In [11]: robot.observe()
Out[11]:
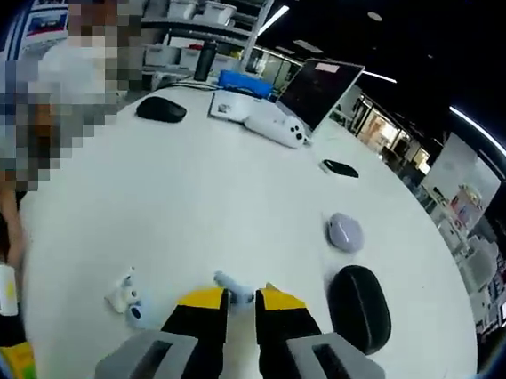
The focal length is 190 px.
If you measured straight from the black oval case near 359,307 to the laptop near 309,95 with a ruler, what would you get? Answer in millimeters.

about 529 mm

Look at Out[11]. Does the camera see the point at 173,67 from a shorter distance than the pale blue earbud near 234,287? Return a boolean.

false

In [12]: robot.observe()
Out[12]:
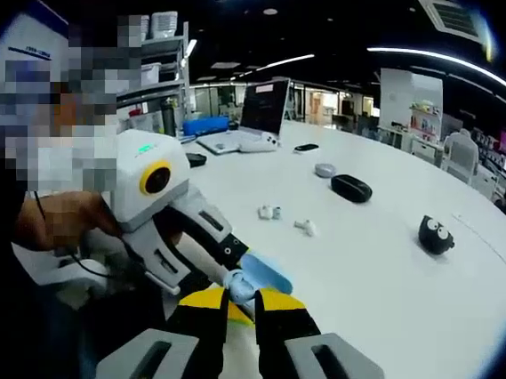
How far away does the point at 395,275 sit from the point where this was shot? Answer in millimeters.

about 161 mm

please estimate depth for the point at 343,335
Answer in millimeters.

about 112 mm

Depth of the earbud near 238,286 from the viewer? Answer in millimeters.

about 116 mm

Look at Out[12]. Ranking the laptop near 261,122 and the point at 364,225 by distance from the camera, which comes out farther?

the laptop near 261,122

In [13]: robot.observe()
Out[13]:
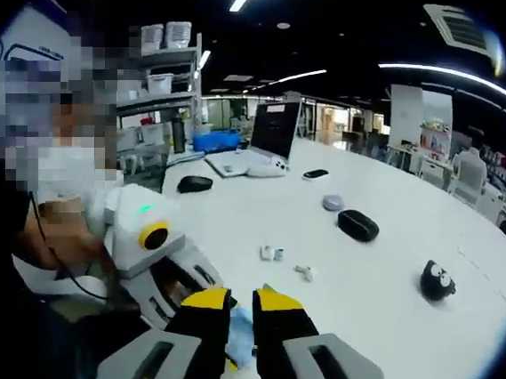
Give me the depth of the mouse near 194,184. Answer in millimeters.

about 488 mm

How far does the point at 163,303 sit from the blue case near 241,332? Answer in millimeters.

about 73 mm

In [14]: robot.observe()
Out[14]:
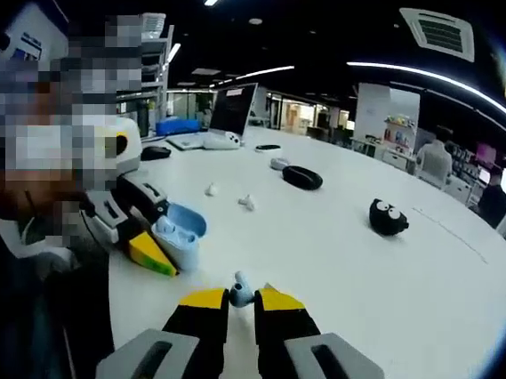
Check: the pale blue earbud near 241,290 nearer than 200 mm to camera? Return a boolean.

true

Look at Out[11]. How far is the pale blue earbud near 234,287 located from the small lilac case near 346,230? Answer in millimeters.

about 143 mm

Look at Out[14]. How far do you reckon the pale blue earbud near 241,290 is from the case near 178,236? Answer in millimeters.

about 71 mm

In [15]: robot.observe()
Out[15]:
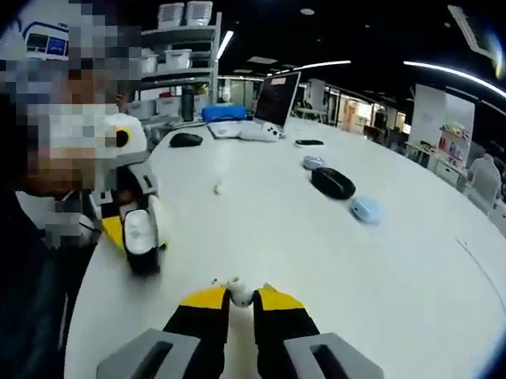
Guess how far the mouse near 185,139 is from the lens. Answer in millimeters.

about 504 mm

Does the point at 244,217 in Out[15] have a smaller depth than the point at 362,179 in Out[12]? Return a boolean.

true

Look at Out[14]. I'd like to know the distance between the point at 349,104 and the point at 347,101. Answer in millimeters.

about 133 mm

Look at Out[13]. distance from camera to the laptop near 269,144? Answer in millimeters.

about 772 mm

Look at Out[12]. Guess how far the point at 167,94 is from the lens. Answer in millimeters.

about 2156 mm

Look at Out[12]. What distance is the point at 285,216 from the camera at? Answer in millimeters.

about 282 mm

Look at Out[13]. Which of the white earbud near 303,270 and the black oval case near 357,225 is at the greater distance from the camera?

the black oval case

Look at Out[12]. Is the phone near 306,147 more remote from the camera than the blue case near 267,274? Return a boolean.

true

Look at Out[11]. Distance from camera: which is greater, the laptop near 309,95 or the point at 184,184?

the laptop near 309,95

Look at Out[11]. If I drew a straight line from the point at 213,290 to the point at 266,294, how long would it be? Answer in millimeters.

about 31 mm

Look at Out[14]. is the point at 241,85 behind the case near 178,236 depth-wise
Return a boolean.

true

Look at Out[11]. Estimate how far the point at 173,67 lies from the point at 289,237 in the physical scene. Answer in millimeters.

about 2057 mm

